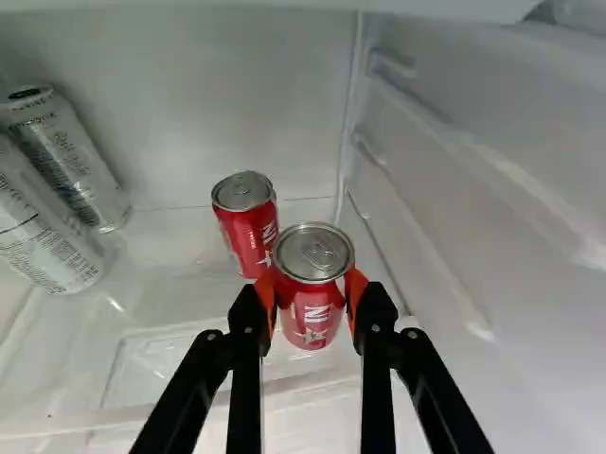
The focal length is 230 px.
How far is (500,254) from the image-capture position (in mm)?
135

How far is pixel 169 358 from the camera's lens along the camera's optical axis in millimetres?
357

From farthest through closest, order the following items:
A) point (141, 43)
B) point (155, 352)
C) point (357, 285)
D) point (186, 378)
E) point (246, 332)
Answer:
point (155, 352), point (141, 43), point (357, 285), point (246, 332), point (186, 378)

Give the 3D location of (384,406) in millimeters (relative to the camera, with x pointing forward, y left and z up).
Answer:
(89, -29, -67)

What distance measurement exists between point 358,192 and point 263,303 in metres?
0.237

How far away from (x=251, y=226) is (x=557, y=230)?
0.621ft

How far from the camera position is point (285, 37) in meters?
0.236

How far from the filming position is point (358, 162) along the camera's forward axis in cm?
31.8

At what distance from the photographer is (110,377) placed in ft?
0.983

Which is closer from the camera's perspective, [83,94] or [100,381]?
[83,94]

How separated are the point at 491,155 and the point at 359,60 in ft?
0.693

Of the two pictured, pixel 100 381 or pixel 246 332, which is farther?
pixel 100 381

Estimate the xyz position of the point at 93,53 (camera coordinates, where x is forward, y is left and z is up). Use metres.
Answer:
(0.207, 0.210, 0.177)

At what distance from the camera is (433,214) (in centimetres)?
18.8

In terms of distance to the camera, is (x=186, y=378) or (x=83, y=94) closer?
(x=186, y=378)

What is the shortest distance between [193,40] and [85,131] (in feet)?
0.481

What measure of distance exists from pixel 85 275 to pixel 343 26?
14.64 inches

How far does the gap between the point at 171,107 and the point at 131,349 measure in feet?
1.138

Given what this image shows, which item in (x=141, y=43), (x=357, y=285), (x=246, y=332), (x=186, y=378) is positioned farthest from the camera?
(x=141, y=43)

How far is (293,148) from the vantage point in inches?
12.65

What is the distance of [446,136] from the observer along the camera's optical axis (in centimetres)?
16.6

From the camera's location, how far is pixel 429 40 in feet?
0.561

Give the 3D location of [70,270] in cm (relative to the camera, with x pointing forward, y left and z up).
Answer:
(20.6, 22.5, -3.1)
